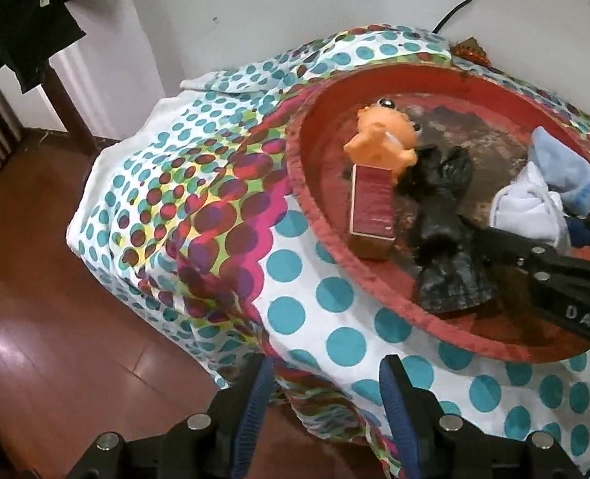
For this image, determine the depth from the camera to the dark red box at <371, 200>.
0.199 metres

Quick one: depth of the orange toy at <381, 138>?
0.207 metres

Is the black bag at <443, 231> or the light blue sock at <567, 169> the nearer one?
the black bag

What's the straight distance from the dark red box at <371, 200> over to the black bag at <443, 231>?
0.050 metres

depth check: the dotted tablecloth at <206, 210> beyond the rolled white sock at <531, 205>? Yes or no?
yes

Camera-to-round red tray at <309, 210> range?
0.188 metres

